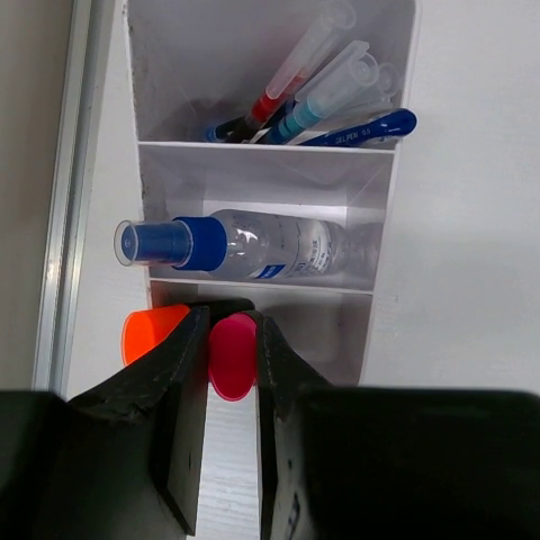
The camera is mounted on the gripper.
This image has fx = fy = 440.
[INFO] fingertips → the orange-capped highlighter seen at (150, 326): 38 mm
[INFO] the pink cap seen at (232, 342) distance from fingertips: 11 mm
